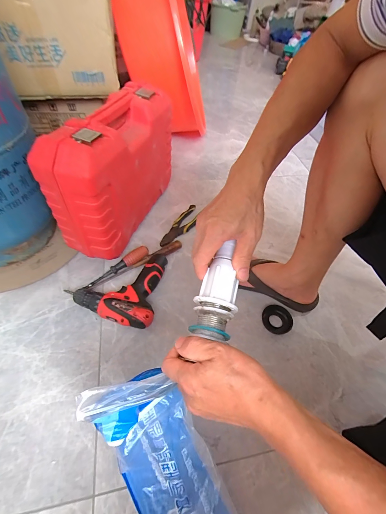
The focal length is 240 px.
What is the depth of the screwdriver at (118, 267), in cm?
62.1
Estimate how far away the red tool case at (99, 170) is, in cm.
60.9
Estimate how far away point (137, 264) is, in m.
0.62
